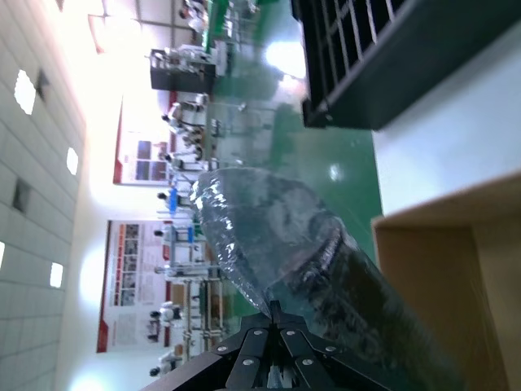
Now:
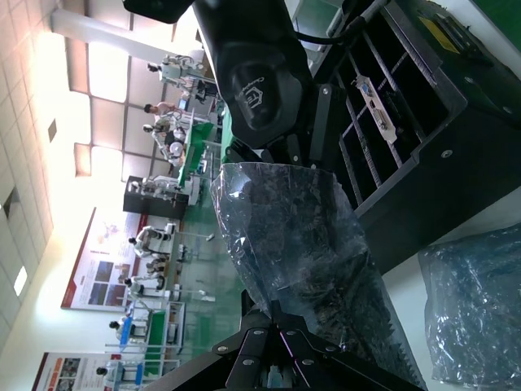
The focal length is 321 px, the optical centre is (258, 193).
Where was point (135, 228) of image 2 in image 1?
[166, 106]
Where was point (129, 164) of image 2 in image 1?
[149, 35]
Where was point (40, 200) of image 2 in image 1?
[68, 82]
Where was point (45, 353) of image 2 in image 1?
[109, 221]
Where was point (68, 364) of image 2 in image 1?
[130, 229]
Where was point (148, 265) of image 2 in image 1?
[185, 139]
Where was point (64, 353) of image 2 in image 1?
[125, 221]
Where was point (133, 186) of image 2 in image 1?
[158, 59]
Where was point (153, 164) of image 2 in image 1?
[174, 33]
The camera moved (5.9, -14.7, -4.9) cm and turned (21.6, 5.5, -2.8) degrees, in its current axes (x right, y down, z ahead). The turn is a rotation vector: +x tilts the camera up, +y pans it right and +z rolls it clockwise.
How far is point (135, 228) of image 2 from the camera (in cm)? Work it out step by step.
In image 1: (166, 106)
Lens distortion: small
Without the rotation = (166, 106) rotated by (-21.6, -5.5, 2.8) degrees = (136, 223)
Disparity in y = 223 - 228 = -5 px, too small to triangulate
Estimated depth ≈ 823.7 cm
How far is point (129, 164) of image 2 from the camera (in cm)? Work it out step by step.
In image 1: (149, 35)
Lens distortion: small
Without the rotation = (149, 35) rotated by (-21.6, -5.5, 2.8) degrees = (131, 159)
Disparity in y = 159 - 164 = -5 px, too small to triangulate
Estimated depth ≈ 823.0 cm
